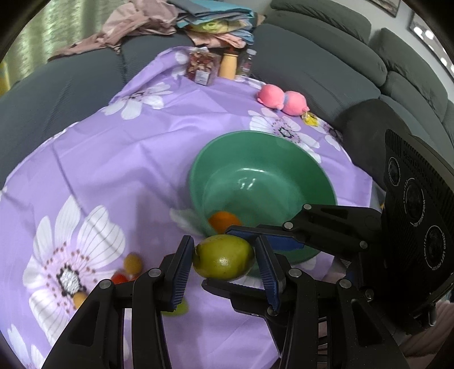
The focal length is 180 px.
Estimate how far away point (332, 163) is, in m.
0.429
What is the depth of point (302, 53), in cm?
50.1
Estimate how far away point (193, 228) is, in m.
0.209
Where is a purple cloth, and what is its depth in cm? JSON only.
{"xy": [119, 159], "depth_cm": 26.6}
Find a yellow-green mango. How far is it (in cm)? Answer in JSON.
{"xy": [223, 257], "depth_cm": 10.1}
